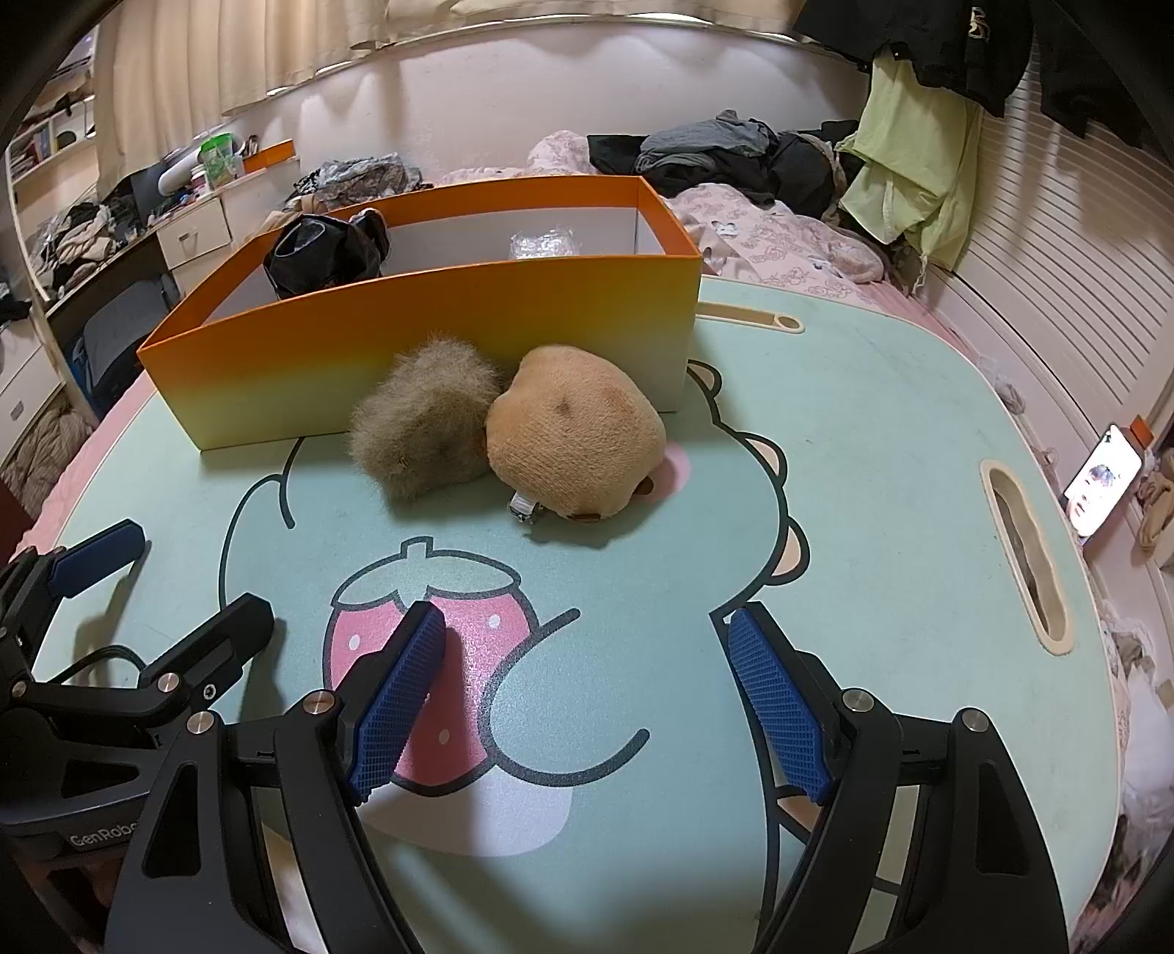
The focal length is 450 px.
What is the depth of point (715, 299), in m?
0.242
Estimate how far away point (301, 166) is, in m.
1.018
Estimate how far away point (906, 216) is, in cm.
61.7
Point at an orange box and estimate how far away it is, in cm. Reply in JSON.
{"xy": [242, 365], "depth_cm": 13.4}
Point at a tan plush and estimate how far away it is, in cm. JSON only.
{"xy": [572, 435], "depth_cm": 12.3}
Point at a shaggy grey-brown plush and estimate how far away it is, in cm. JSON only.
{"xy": [417, 432], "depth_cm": 12.5}
